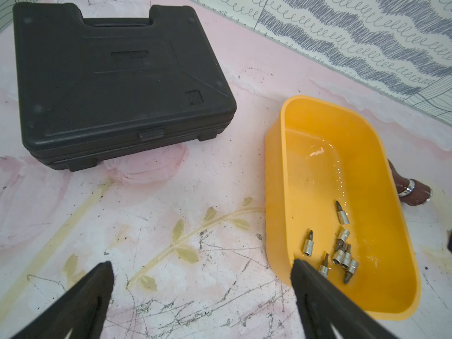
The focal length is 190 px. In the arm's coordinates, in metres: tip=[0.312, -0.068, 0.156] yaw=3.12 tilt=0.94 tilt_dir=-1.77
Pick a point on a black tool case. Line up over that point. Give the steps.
Black tool case: at (123, 85)
Spot straight below the gripper: (174, 267)
Gap right in the picture ≈ -0.073 m
Gap up in the picture ≈ 0.170 m
Picture right, in the arm's axes = (cos(yaw), sin(yaw)) = (cos(3.12), sin(3.12)) = (-1.000, 0.022)
Picture up, in the arm's axes = (-sin(yaw), cos(yaw)) = (-0.022, -1.000)
Move = gap right · picture right + gap up · picture up = -0.073 · (-1.000, 0.022) + 0.170 · (-0.022, -1.000) = (0.069, -0.172) m
Target = tip + move = (0.312, -0.068) + (0.069, -0.172) = (0.381, -0.240) m
Distance to move = √(0.069² + (-0.172)²) = 0.185 m
Already lined up (within 0.02 m)? 0.185 ≥ 0.02, so no
